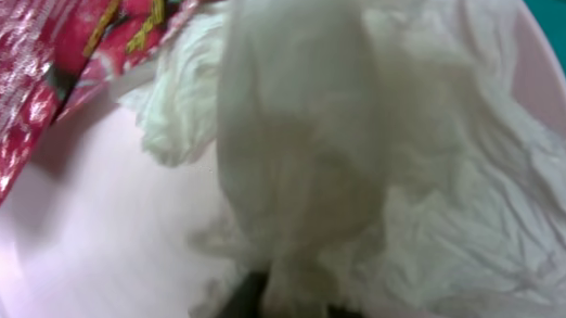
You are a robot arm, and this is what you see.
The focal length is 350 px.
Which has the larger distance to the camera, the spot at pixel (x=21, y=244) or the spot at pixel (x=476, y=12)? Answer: spot at pixel (x=21, y=244)
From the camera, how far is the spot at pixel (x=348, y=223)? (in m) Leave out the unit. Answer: 0.098
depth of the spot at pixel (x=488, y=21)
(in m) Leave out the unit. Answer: 0.091
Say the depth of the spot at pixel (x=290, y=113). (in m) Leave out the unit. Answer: 0.098
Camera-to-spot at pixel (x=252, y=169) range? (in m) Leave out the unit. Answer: 0.102
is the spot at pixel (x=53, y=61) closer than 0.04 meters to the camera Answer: No.
